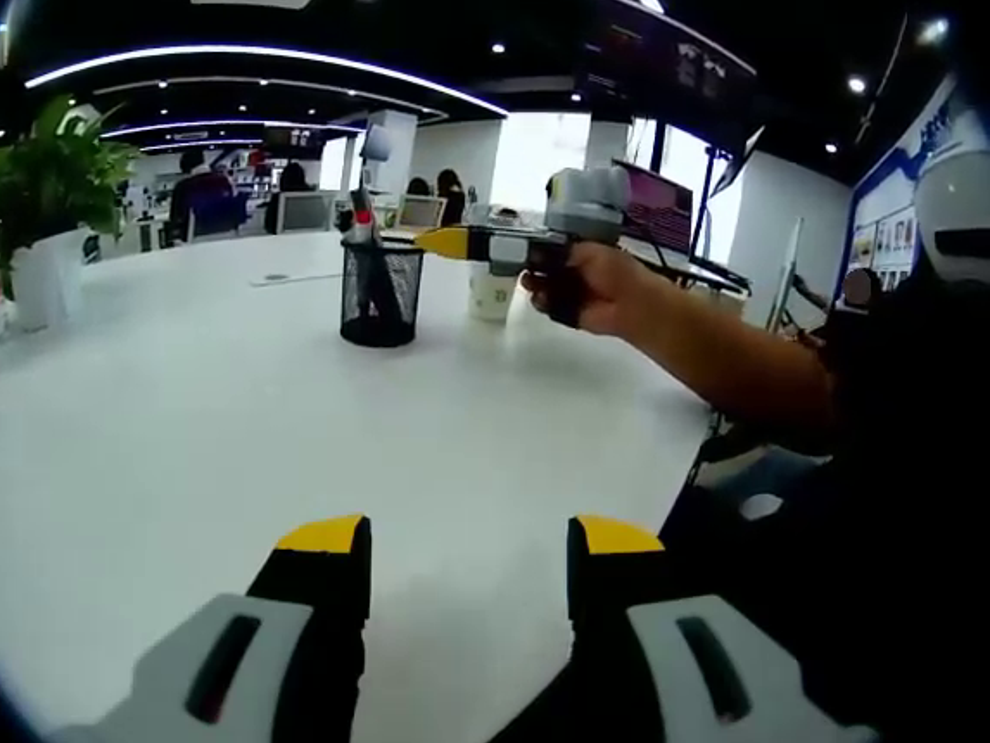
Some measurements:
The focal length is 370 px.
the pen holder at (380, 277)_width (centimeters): 7.6
